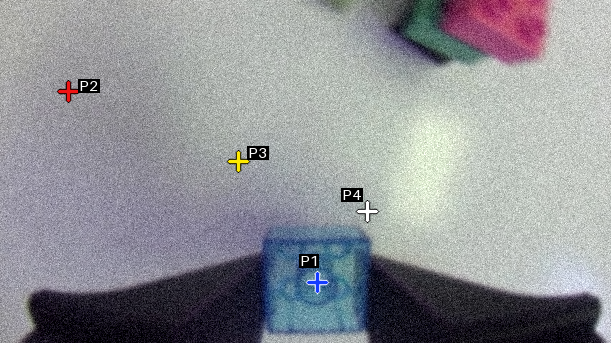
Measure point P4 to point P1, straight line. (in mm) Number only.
57
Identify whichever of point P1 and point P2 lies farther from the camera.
point P2
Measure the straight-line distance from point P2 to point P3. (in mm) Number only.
104
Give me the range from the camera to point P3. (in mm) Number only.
142
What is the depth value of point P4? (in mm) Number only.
146
